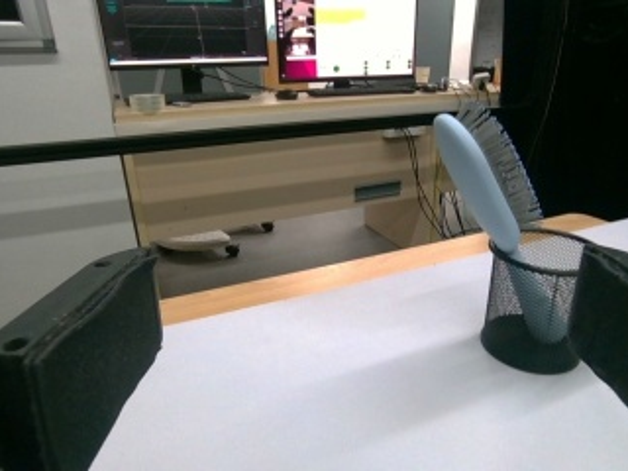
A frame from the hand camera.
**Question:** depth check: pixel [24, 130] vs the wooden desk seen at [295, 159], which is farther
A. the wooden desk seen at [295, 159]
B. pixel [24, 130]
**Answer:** A.

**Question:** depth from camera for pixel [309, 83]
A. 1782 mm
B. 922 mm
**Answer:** A.

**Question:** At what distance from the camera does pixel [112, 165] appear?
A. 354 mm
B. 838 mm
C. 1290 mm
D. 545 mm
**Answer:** C.

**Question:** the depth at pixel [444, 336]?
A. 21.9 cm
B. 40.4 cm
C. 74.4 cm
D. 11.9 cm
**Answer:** B.

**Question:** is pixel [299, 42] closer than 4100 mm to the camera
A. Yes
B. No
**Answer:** A.

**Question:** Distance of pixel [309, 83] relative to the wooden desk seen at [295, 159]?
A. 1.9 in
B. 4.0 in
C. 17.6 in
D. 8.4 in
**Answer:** C.

